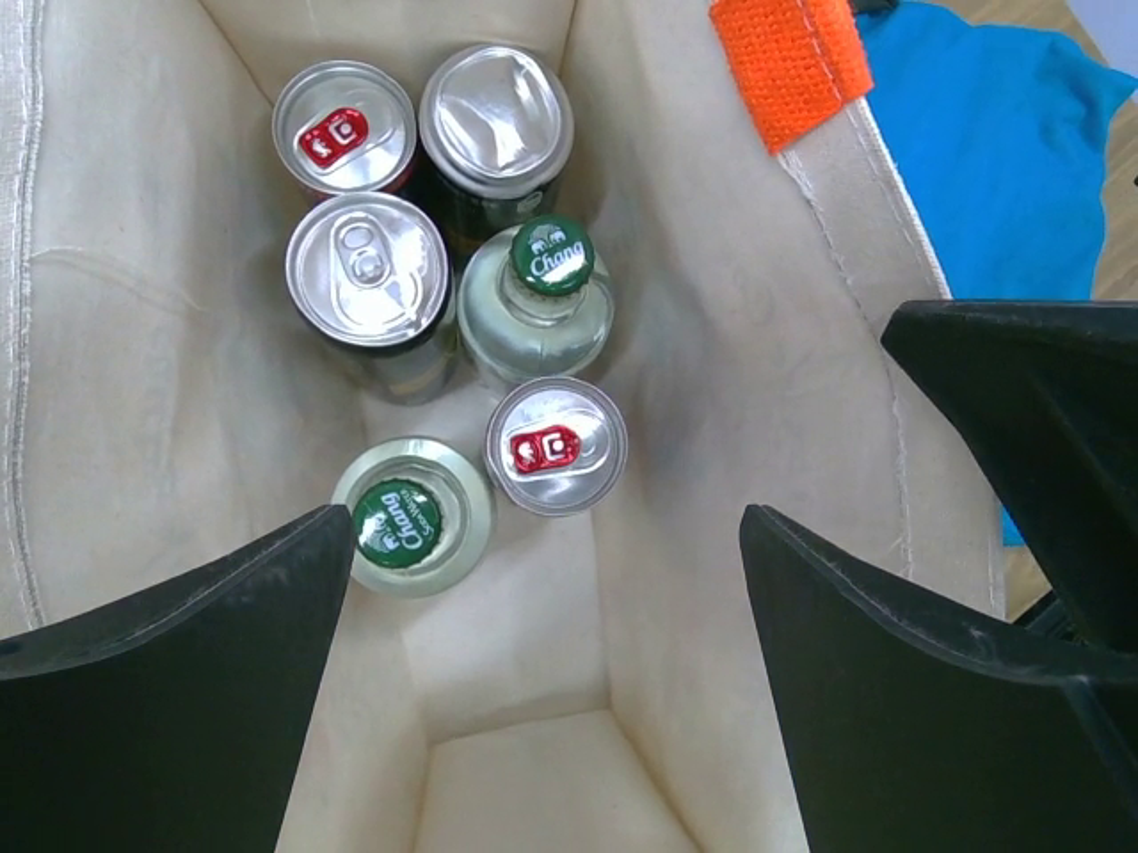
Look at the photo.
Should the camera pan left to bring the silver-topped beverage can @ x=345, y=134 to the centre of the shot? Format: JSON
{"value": "yes"}

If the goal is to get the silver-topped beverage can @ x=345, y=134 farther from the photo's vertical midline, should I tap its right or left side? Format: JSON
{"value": "right"}

